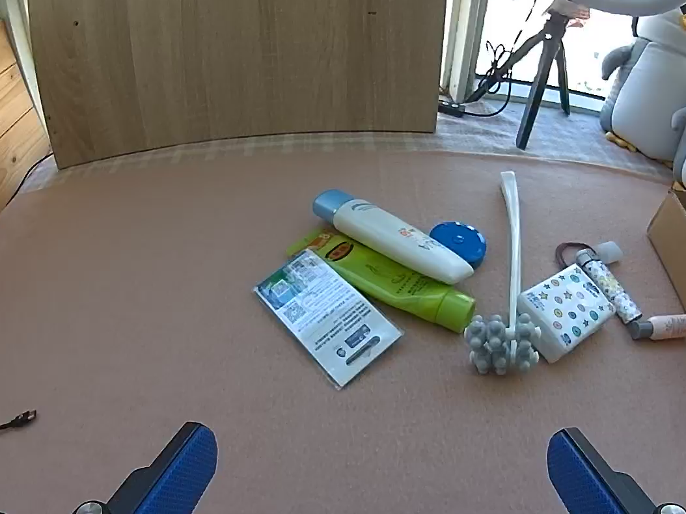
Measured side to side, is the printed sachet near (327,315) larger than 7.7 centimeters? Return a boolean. false
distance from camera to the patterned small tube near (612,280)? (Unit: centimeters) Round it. 31 centimeters
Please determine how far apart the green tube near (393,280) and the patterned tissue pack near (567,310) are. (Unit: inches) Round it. 5 inches
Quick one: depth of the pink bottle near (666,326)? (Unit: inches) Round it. 11 inches
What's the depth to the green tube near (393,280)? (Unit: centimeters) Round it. 30 centimeters
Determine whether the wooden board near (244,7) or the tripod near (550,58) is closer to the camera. the wooden board
